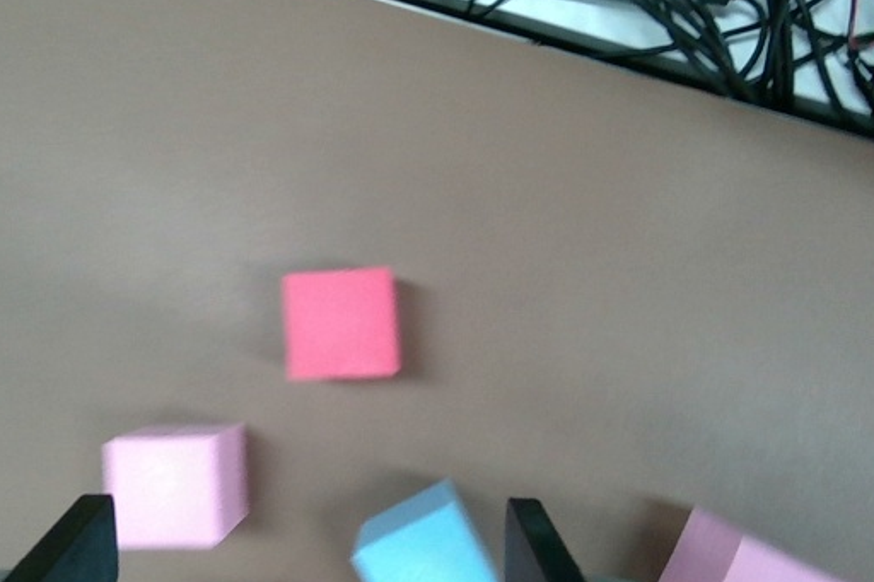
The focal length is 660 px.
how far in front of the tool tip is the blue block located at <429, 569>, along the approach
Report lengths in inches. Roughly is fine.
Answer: 7 in
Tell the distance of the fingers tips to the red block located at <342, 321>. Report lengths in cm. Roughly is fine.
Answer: 21 cm
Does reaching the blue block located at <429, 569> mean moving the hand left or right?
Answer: Right
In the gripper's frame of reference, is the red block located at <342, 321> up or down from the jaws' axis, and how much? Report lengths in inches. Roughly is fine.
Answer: Up 1 in
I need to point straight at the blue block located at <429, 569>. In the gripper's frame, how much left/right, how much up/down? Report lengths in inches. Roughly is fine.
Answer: Right 2 in, down 4 in
